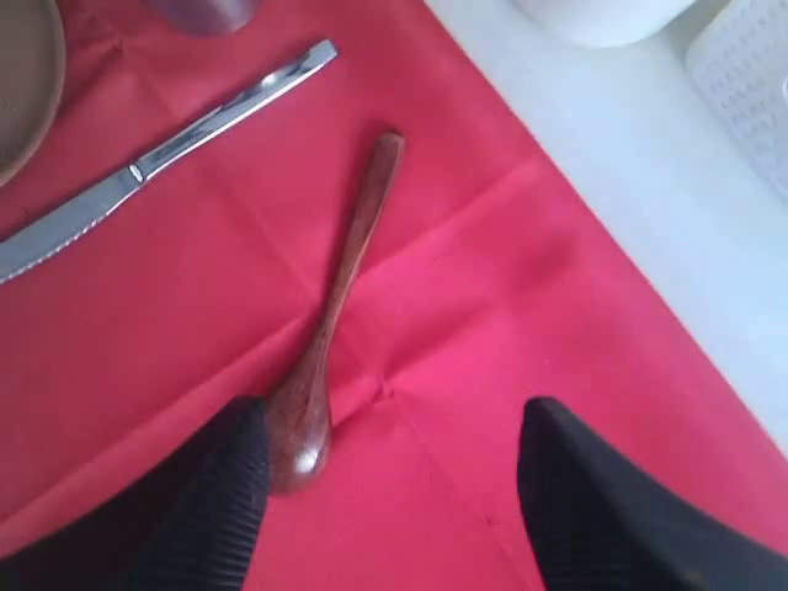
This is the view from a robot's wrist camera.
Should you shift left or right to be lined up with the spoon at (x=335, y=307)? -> Going by the photo, left.
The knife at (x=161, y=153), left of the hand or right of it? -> left
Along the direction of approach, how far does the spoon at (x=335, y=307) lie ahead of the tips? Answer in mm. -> Around 157 mm forward.
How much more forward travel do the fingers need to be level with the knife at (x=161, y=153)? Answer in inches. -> About 7.3 in, forward only.
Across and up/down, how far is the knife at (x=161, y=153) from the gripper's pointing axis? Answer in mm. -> Go 106 mm left and 26 mm up.
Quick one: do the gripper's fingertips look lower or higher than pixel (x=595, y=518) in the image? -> In the image, the gripper's fingertips appear higher than pixel (x=595, y=518).
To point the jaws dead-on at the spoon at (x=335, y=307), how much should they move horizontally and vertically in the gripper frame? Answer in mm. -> It's 25 mm left and 40 mm down in the gripper's frame.
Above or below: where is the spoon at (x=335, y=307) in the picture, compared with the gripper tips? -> The spoon at (x=335, y=307) appears above the gripper tips in the picture.
